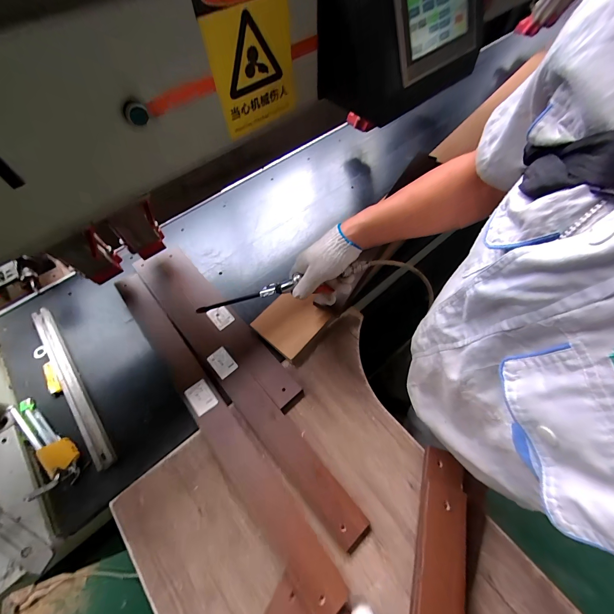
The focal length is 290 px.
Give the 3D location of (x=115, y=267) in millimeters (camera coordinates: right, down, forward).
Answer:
(-416, -86, 627)

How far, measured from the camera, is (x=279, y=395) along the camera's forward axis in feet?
1.859

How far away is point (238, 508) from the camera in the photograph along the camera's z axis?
488 mm

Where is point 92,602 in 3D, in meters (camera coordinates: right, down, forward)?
(-0.754, 1.036, 1.012)

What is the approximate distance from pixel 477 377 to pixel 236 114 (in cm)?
51.8

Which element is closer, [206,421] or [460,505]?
[460,505]

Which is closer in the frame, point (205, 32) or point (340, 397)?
point (205, 32)

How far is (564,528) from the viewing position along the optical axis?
0.654ft

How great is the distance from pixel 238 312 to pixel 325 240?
296mm

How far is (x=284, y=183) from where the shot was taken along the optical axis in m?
0.849

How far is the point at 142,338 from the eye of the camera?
64.5cm

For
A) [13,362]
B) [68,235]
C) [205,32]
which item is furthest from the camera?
[13,362]

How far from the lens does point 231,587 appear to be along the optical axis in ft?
1.454

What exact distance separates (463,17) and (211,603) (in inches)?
40.11

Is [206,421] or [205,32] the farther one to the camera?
[206,421]

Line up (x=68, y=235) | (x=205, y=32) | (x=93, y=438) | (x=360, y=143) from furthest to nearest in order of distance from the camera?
(x=360, y=143) > (x=93, y=438) > (x=68, y=235) > (x=205, y=32)

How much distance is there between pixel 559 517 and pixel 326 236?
1.275ft

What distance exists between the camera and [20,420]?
21.65 inches

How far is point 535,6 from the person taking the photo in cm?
103.5

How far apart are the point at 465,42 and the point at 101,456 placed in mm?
982

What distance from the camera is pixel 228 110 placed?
0.462 m

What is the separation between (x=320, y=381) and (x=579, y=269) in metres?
0.471

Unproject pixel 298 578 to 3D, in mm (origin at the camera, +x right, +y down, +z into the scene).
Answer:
(-12, 406, 431)
